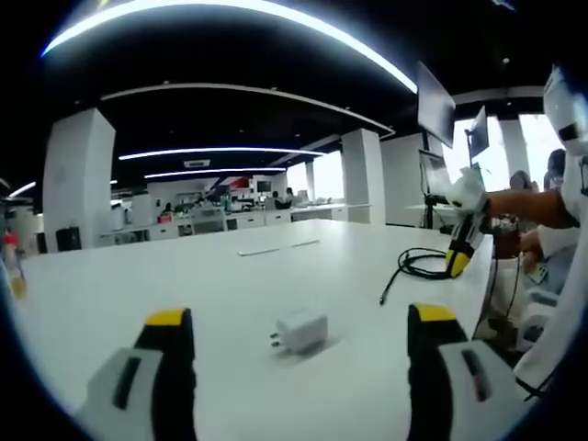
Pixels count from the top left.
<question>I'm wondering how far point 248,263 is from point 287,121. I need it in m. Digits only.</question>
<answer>4.19</answer>
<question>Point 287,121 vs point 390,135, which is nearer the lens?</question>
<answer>point 287,121</answer>
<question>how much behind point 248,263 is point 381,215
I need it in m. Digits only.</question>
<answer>4.10</answer>
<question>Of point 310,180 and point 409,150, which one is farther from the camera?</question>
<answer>point 310,180</answer>
